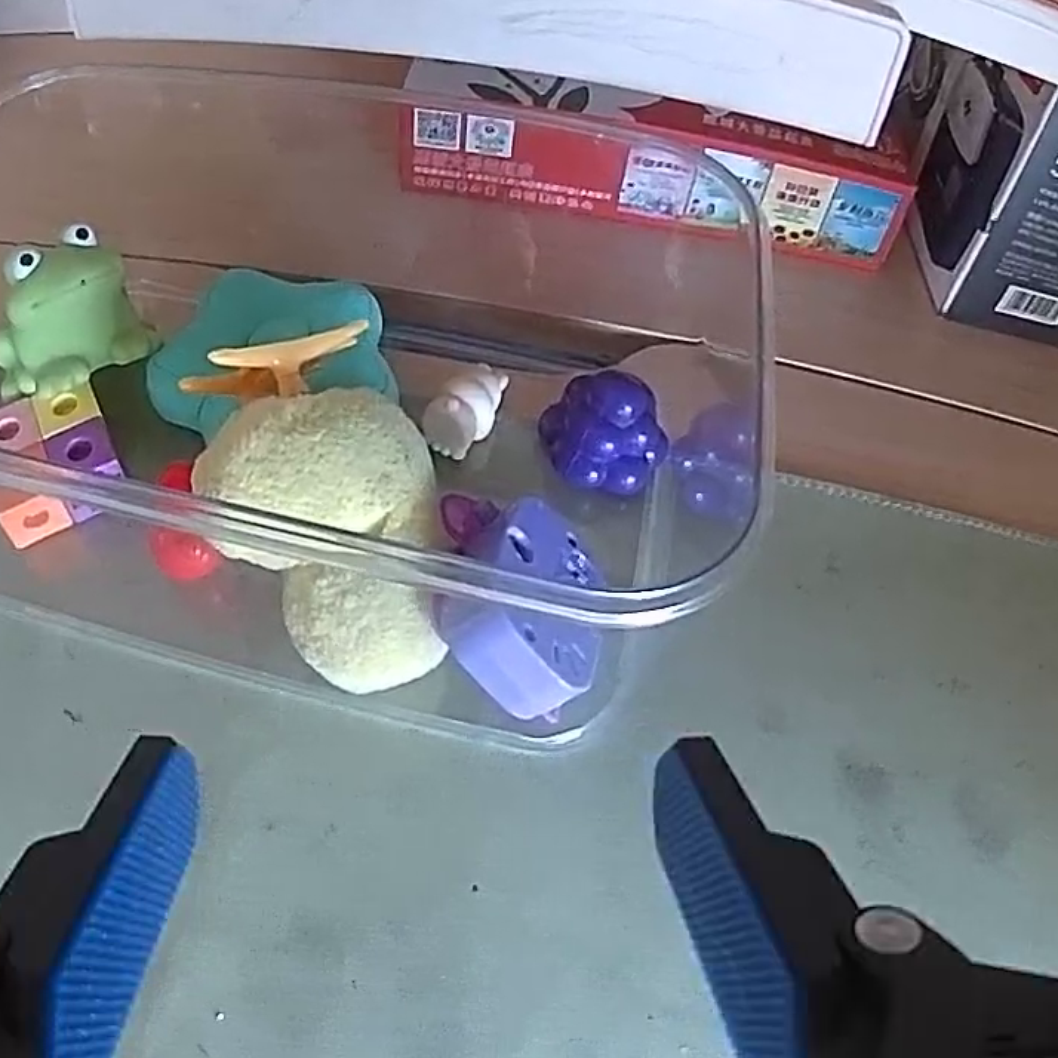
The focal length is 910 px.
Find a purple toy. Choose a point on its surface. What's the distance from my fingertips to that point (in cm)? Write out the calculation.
Where the fingertips would meet: pixel (435, 759), depth ≈ 12.9 cm
Purple toy: pixel (603, 436), depth ≈ 26.5 cm
Forward = object depth − fingertip depth = 26.5 − 12.9 = 13.6 cm
Right of the fingertips ≈ 5.1 cm
Down from the fingertips ≈ -5.8 cm
Straight-line distance = √(forward² + right² + down²) = √(13.6² + 5.1² + (-5.8)²) = 15.6 cm
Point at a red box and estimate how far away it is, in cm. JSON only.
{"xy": [834, 202], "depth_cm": 32.5}
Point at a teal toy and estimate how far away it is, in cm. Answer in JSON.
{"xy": [249, 308], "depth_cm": 28.5}
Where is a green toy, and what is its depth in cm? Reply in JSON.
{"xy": [68, 316], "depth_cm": 25.3}
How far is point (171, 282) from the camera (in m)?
0.33
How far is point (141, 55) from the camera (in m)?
0.43
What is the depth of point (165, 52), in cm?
43.3
